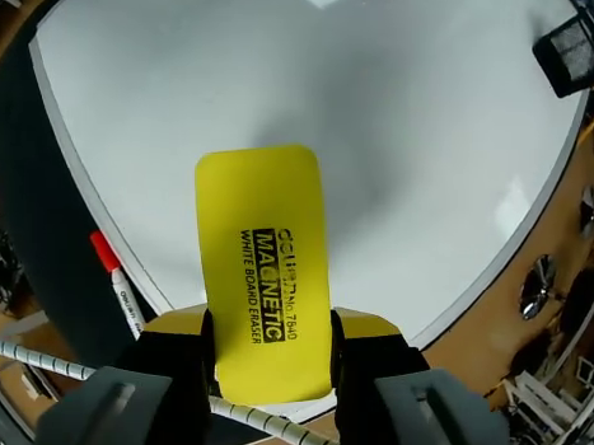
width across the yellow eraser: 0.046 metres
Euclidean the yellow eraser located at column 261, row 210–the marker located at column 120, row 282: 0.174 metres
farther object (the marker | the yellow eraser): The marker
